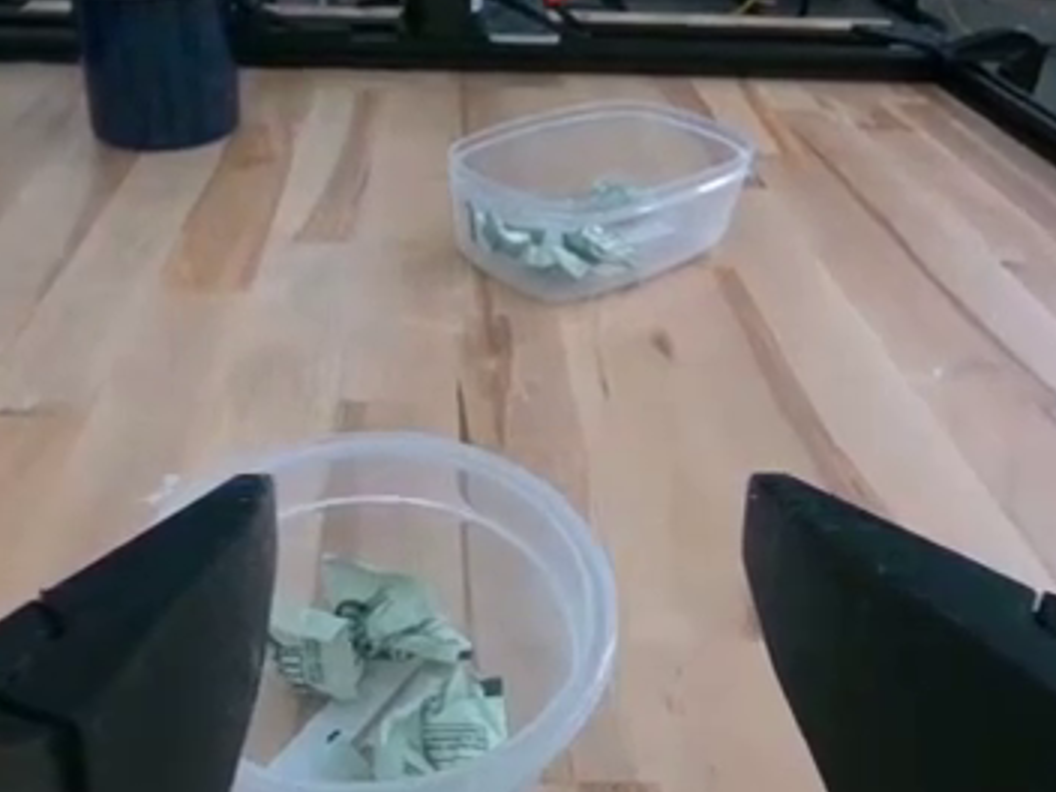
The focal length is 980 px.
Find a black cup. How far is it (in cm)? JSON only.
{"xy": [154, 49], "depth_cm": 52.7}
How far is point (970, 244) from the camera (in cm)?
48.1
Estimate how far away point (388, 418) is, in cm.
34.9
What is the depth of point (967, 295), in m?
0.436
